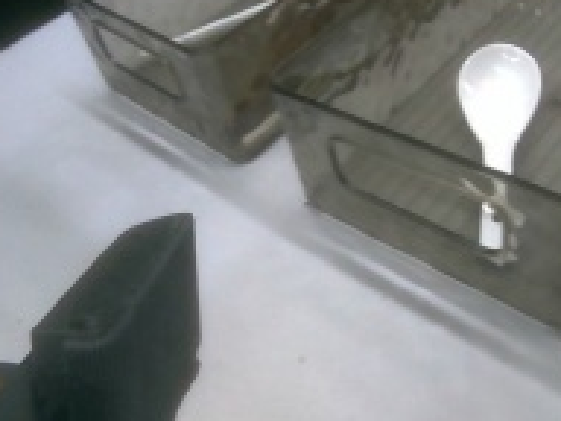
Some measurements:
From the viewpoint of this shot, is the point at (x=480, y=355) under 13 inches away? (Y/N)
Y

If you measured straight from the point at (x=83, y=235) to the point at (x=80, y=127) with a ruler, what would you get?
Best guess: 4.0 inches.

The point at (x=42, y=387) and the point at (x=18, y=241): distance?
It comes to 12.6 inches.

Looking at this photo, is the point at (x=419, y=165) or the point at (x=18, y=241) farther from where the picture was taken?
It's the point at (x=18, y=241).

Please compute the straight-line distance between the point at (x=302, y=203) and the point at (x=480, y=355).
I get 4.9 inches.

How far off is the point at (x=302, y=203) from whoever took this picture?
Estimated at 13.0 inches.

Checking: how far is the point at (x=80, y=127) from my camera right now?
Maybe 16.7 inches.

At what distance from the camera does the point at (x=83, y=235) appear?
Maybe 14.0 inches.

